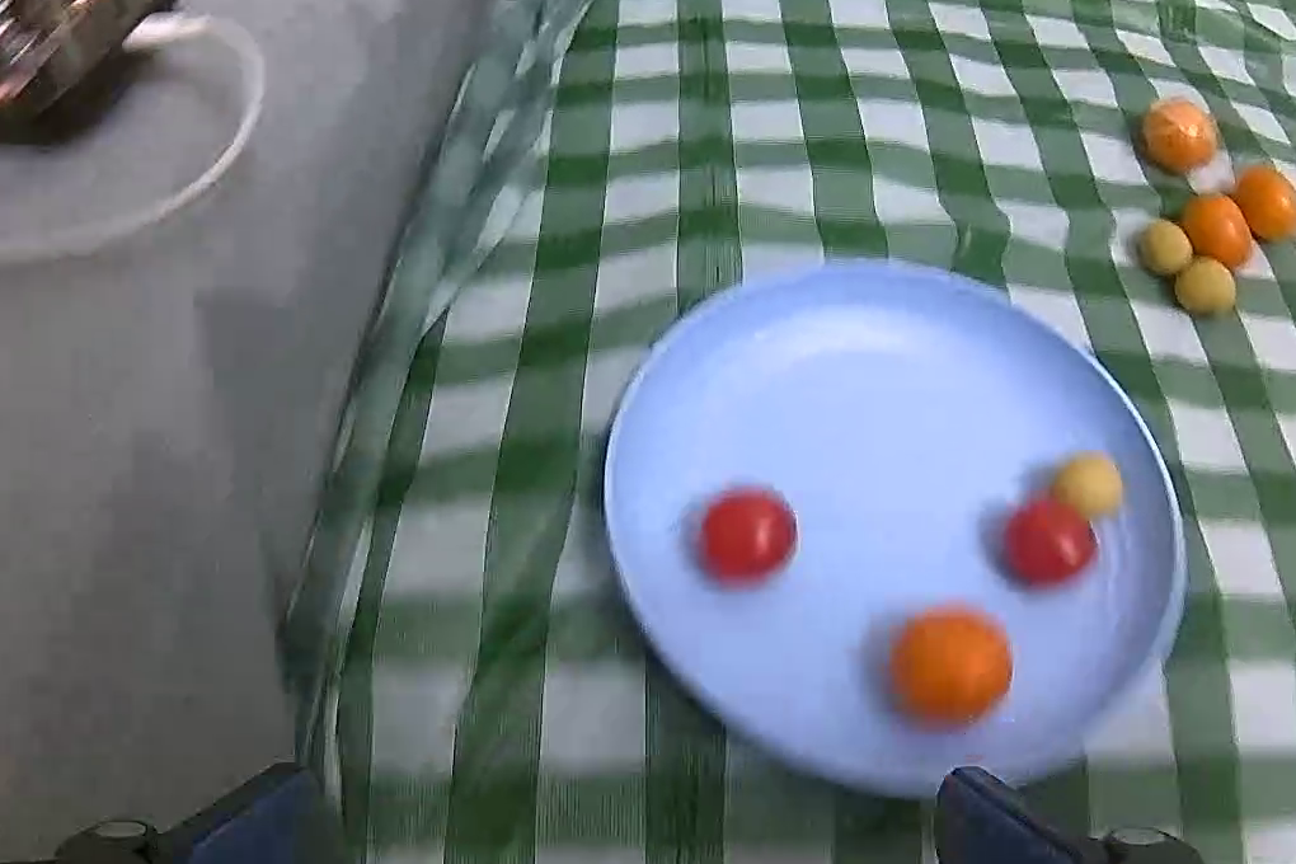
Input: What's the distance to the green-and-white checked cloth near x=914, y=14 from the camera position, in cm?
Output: 45.9
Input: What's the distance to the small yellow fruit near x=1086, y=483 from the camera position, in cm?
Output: 29.7
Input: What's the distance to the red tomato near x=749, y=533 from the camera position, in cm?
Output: 28.8
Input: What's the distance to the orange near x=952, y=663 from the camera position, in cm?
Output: 26.2
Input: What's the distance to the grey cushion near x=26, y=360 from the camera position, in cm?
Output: 18.5
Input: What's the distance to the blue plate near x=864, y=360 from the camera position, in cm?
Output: 33.7
